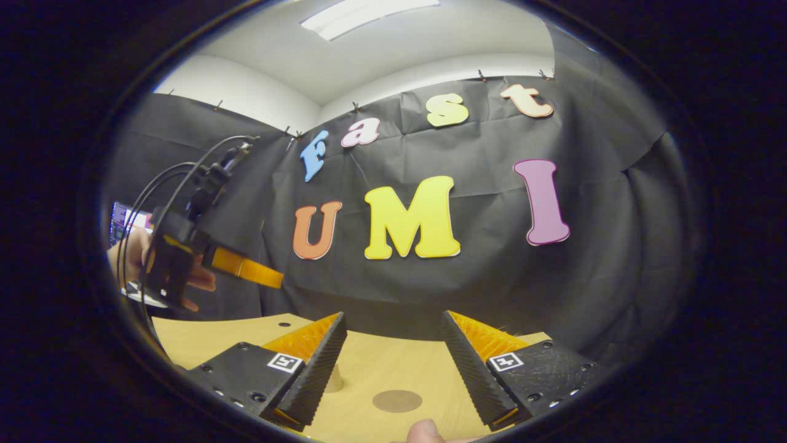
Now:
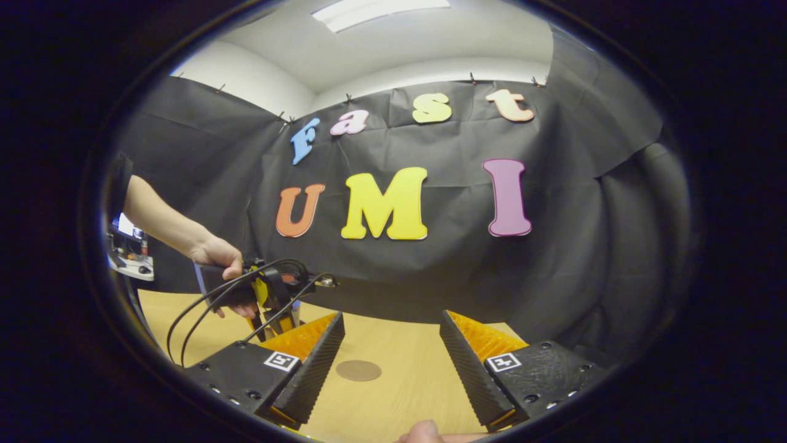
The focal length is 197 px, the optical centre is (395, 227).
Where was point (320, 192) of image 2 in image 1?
[337, 210]
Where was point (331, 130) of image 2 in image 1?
[341, 142]
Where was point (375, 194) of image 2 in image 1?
[399, 209]
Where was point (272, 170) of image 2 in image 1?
[283, 189]
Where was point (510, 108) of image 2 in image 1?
[527, 104]
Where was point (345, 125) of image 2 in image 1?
[356, 135]
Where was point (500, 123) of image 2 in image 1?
[520, 120]
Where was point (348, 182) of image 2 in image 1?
[367, 197]
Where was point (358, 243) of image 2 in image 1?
[385, 264]
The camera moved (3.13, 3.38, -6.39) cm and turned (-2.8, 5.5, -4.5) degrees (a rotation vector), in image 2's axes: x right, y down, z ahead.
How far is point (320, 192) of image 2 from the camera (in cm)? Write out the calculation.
Match in image 1: (337, 210)
Lens distortion: small
With the camera's turn undone = (337, 210) rotated by (2.8, -5.5, 4.5) degrees = (317, 194)
Parallax in x = 317 − 320 = -3 px, too small to triangulate
Depth ≈ 91.1 cm
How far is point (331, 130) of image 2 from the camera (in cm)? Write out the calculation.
Match in image 1: (341, 142)
Lens distortion: too large to triangulate
Depth ≈ 103.3 cm
